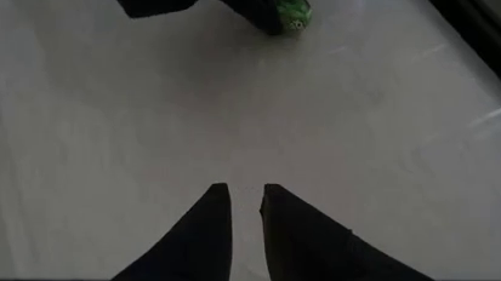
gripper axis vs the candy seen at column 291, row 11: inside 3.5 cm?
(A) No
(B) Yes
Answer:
A
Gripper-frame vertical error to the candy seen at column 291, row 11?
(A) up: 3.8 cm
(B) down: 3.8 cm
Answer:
A
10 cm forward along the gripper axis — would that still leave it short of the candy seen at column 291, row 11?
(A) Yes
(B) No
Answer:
A
